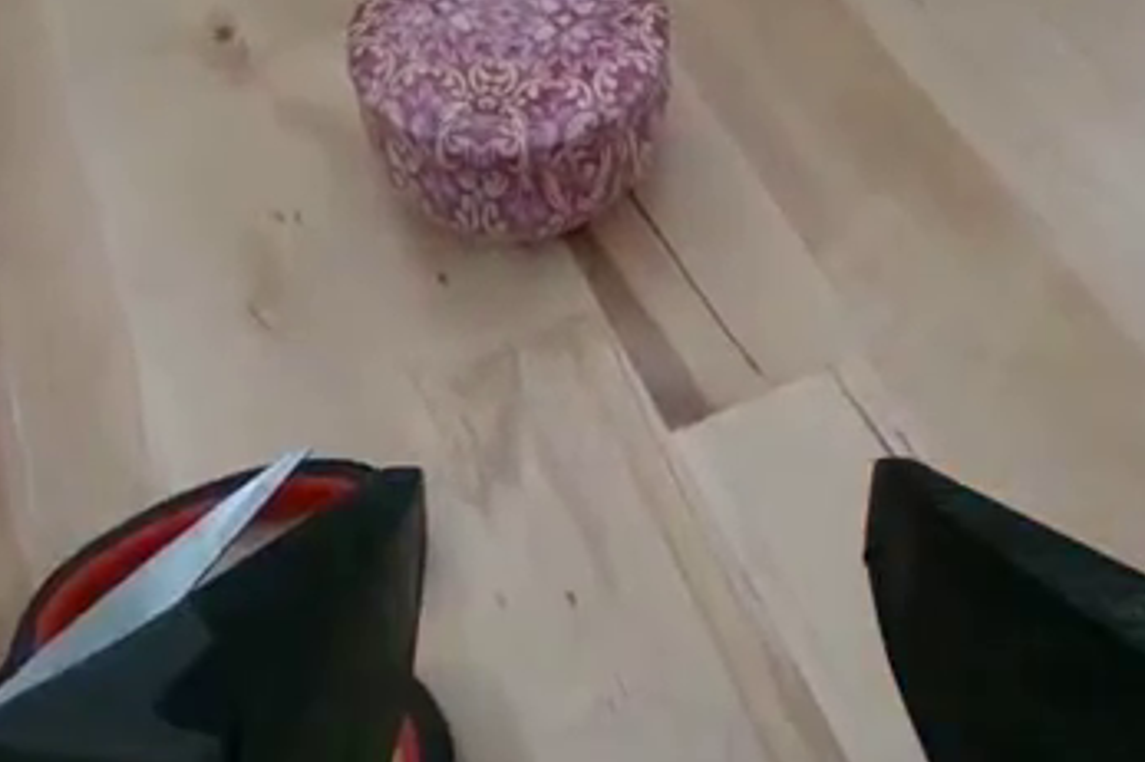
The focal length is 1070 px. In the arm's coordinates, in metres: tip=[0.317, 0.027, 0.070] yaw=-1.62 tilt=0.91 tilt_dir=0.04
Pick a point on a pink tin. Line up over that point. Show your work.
Pink tin: pixel (509, 74)
Going straight down, the gripper lands at: (659, 681)
Gap right in the picture ≈ -0.022 m
Gap up in the picture ≈ 0.099 m
Picture right, in the arm's axes = (cos(yaw), sin(yaw)) = (cos(-1.62), sin(-1.62)) = (-0.049, -0.999)
Picture up, in the arm's axes = (-sin(yaw), cos(yaw)) = (0.999, -0.049)
Move = gap right · picture right + gap up · picture up = -0.022 · (-0.049, -0.999) + 0.099 · (0.999, -0.049) = (0.100, 0.017) m
Target = tip + move = (0.317, 0.027) + (0.100, 0.017) = (0.417, 0.044) m
Distance to move = √(0.100² + 0.017²) = 0.101 m
Lined up already (within 0.02 m)? 0.101 ≥ 0.02, so no
